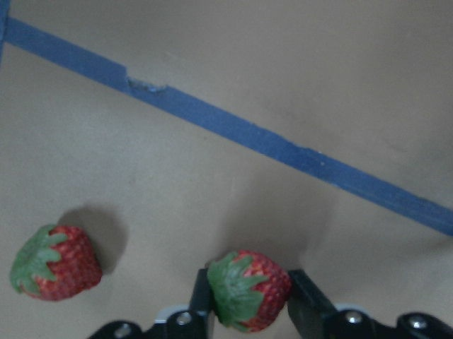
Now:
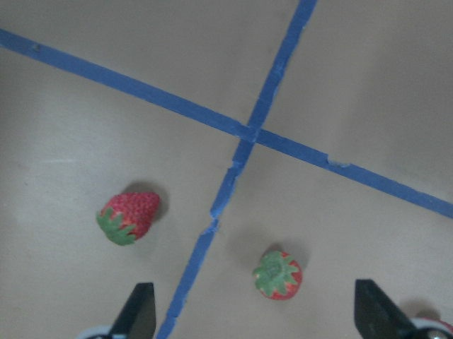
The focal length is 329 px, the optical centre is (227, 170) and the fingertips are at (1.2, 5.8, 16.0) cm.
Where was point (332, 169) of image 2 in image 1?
[135, 95]
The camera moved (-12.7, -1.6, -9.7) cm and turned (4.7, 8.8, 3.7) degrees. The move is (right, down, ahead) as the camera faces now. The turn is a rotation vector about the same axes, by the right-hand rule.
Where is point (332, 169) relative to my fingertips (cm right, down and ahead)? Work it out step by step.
Match in image 1: (135, 95)
Lens distortion: small
Without the rotation = (135, 95) rotated by (-4.7, -8.8, -3.7) degrees = (75, 127)
Shift in x = 75 - 332 = -257 px
Pixels from centre = 75 - 227 = -152 px
Depth = (focal length * move right - pixels from centre * move ahead) / shift = (329 * (-12.7) - (-152) * (-9.7)) / (-257) = (-4178.3 - 1474.4) / (-257) = -5652.7 / (-257) = 22.0 cm
Right of the camera = (x - centre x) * depth / focal length = (332 - 227) * 22.0 / 329 = 7.0 cm
Down from the camera = (y - centre y) * depth / focal length = (169 - 170) * 22.0 / 329 = -0.1 cm
From the fingertips = (right, down, depth) - fingertips = (7.0, -0.1, 22.0) - (1.2, 5.8, 16.0) = (5.8, -5.9, 6.0) cm
Is that point where the fingertips would close? no
